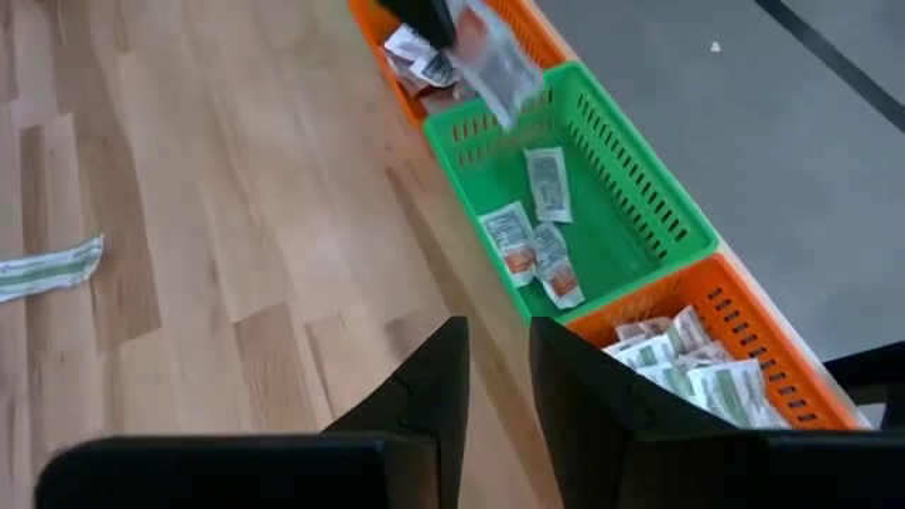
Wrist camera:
How far must you still advance to be level with the green basket at (639, 233) in millimeters? No need to be exact. Tell me briefly.
About 183 millimeters.
Relative to my fingertips, how far to the side is the orange basket at (709, 287) in millimeters? No need to be exact. Tell me briefly.
Roughly 123 millimeters right.
Along the tool's pointing axis, how far past the tip is the orange basket at (709, 287) in millimeters? No need to be exact. Tell me briefly.
129 millimeters or so.
how far left or right do the fingers have to go to be in line with the green basket at (639, 233)
[millimeters] No need to be exact. Tell me briefly.
103 millimeters right, approximately.
